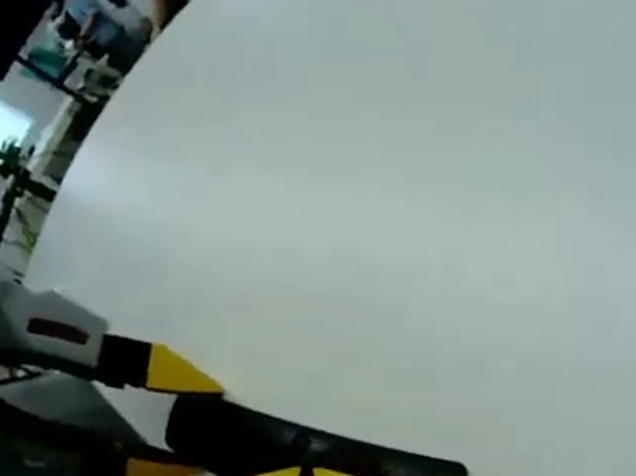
farther item, the point at (x=447, y=97) vs the remote at (x=341, y=453): The point at (x=447, y=97).
the point at (x=433, y=125) range from camera: 7.0 in.
which farther the point at (x=395, y=119) vs the point at (x=525, y=355): The point at (x=395, y=119).
